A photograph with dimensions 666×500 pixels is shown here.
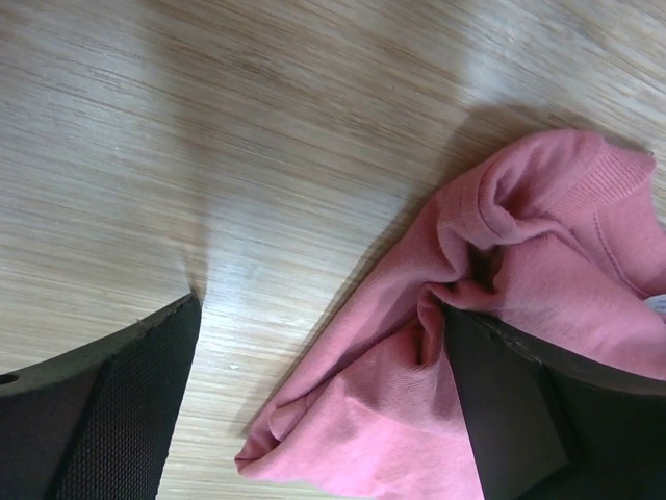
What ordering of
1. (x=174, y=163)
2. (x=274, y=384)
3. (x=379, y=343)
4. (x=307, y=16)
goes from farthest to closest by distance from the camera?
(x=274, y=384) → (x=379, y=343) → (x=174, y=163) → (x=307, y=16)

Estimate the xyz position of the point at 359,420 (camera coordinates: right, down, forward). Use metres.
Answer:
(0.011, 0.070, 0.170)

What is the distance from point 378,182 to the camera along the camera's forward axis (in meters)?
0.12

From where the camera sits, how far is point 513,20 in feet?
0.30

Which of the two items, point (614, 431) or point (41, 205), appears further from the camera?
point (41, 205)

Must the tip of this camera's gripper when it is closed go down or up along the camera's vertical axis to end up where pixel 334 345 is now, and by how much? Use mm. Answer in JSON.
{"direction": "down", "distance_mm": 18}

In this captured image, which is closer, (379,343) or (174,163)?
(174,163)

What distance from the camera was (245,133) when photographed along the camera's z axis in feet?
0.35

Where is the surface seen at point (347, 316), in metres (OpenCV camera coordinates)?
(0.005, 0.024, 0.153)

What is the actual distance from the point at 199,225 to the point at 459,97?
8.3 cm

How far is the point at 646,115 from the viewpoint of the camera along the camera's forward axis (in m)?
0.11

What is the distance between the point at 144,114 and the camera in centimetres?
10.1

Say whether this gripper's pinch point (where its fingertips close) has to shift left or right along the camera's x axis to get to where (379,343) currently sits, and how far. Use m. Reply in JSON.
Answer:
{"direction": "right", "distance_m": 0.021}

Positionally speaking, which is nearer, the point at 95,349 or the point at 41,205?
the point at 95,349

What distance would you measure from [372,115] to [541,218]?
60mm

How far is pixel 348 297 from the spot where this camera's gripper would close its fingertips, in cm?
1.0

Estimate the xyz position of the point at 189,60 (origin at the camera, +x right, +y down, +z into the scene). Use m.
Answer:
(-0.033, -0.044, 0.093)

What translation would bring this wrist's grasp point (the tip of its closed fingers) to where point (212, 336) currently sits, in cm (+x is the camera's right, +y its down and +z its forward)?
(-4.6, 1.6, 1.8)

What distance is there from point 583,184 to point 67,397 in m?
0.13

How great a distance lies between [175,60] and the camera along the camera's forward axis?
93 millimetres

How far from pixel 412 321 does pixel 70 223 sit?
11.9 cm

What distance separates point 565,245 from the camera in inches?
4.85

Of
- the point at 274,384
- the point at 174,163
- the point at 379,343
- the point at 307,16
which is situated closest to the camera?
the point at 307,16

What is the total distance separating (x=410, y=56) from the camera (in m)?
0.10

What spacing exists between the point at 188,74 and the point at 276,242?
0.06 metres

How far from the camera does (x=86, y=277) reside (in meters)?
0.14

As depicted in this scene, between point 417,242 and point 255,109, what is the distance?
63 millimetres
